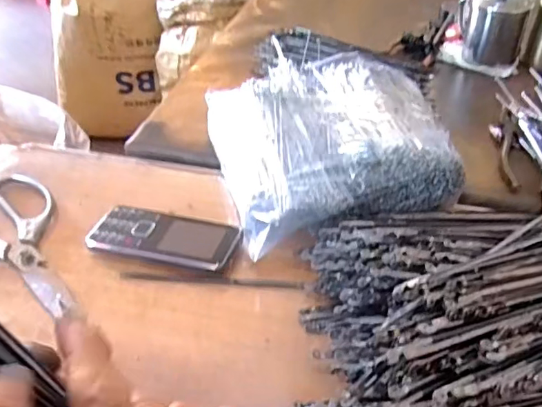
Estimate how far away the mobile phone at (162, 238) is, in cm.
43.6
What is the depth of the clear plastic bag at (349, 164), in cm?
51.6
